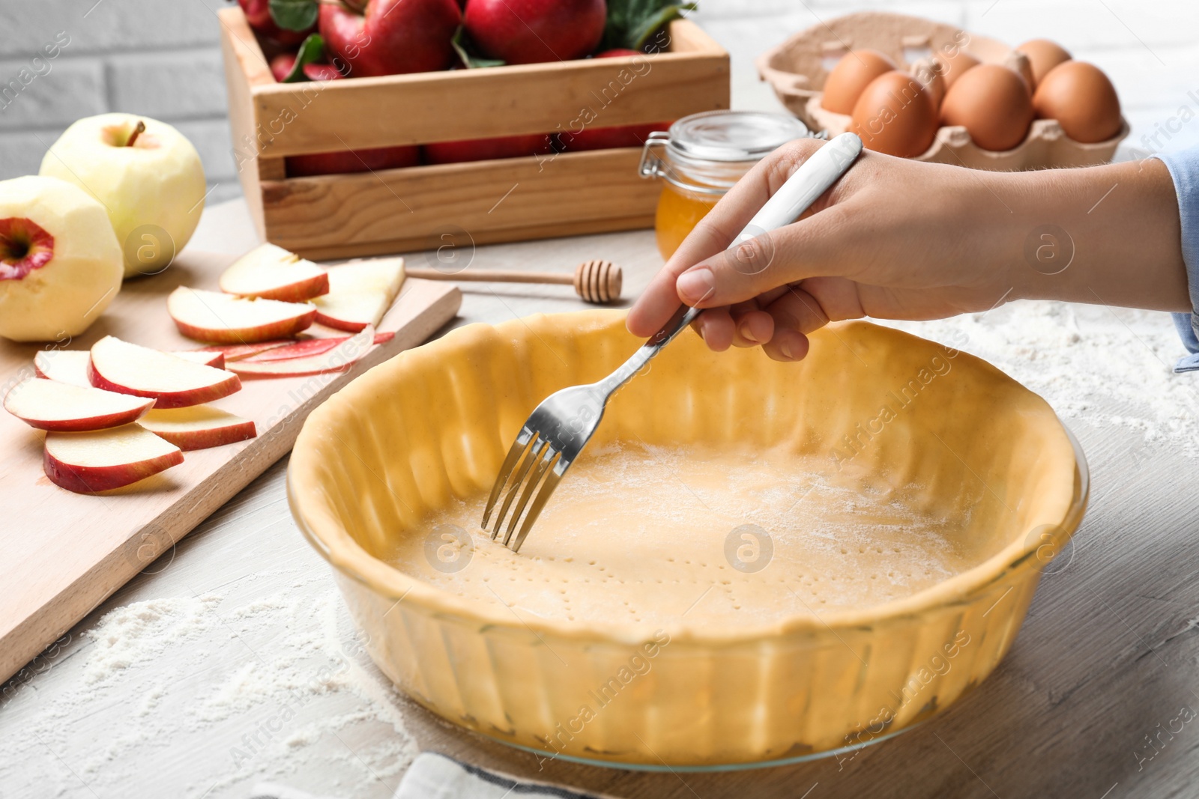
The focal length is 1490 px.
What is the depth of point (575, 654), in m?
0.464
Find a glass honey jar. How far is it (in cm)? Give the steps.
Pixel: (707, 163)
Endpoints: (653, 225), (783, 114)
Size in pixels = √((783 − 653)² + (225 − 114)²) = 171 px
Actual size ≈ 8.5 cm
Depth = focal length × actual size ÷ size in pixels = 1490 × 8.5 ÷ 171 = 74.1 cm
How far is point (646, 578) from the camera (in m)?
0.567
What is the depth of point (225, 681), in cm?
53.6
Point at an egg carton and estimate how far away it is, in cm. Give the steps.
Pixel: (911, 47)
Endpoints: (782, 43), (1113, 155)
Size in pixels = √((1113 − 782)² + (155 − 43)²) = 349 px
Actual size ≈ 22.0 cm
Depth = focal length × actual size ÷ size in pixels = 1490 × 22.0 ÷ 349 = 93.9 cm
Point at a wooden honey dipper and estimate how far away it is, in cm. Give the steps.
Pixel: (581, 279)
Endpoints: (407, 272), (623, 281)
Size in pixels = √((623 − 407)² + (281 − 272)²) = 216 px
Actual size ≈ 11.0 cm
Depth = focal length × actual size ÷ size in pixels = 1490 × 11.0 ÷ 216 = 75.9 cm
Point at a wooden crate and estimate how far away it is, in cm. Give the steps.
Pixel: (449, 120)
Endpoints: (240, 163), (725, 105)
Size in pixels = √((725 − 240)² + (163 − 105)²) = 488 px
Actual size ≈ 26.6 cm
Depth = focal length × actual size ÷ size in pixels = 1490 × 26.6 ÷ 488 = 81.2 cm
